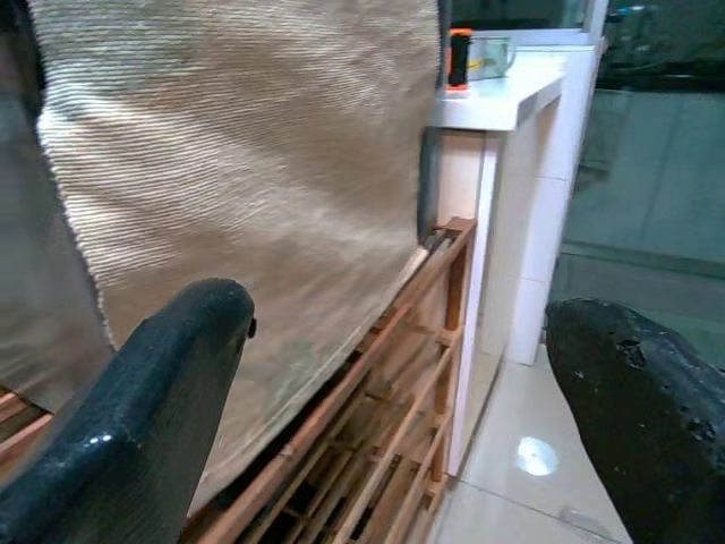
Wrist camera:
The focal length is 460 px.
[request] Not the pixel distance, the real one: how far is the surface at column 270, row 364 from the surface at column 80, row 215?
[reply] Looks like 144 millimetres.
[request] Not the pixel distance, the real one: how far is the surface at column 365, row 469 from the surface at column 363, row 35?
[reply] Looks like 474 millimetres.
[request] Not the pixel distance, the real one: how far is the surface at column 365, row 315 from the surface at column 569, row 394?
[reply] Looks like 321 millimetres.
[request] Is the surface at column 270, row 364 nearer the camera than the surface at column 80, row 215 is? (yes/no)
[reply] No.
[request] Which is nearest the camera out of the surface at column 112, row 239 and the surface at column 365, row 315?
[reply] That's the surface at column 112, row 239.
